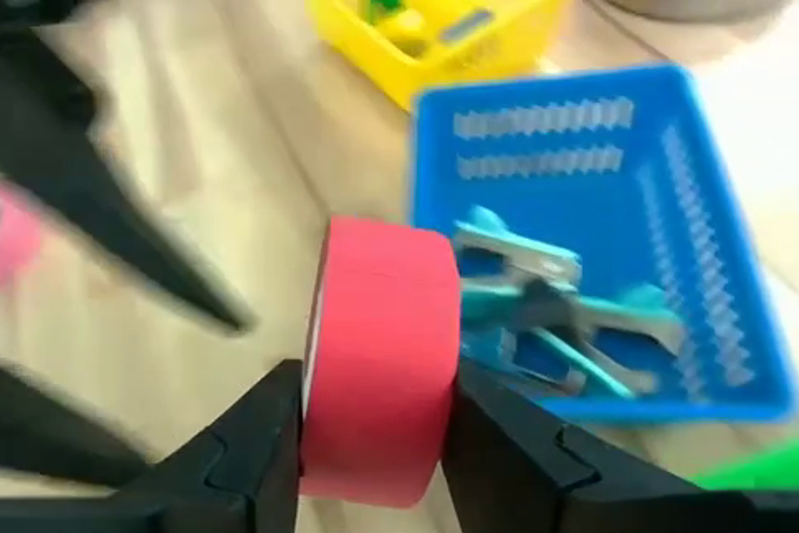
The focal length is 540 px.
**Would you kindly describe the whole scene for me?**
A black gripper is holding a red roll of tape above a light wood-coloured surface. Behind it are a blue plastic basket with several teal and silver items inside and a yellow container holding a few small things. Much of the background is blurry, with a bit of bright green at the lower right and a pink patch at the left edge.

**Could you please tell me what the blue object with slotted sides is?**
It is a plastic basket.

**will need to grip the red tape roll @ <377, 358>, how wide is it
Use meters. Number only.**
0.025

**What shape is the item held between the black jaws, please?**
It is round, like a short, wide cylinder seen from its side.

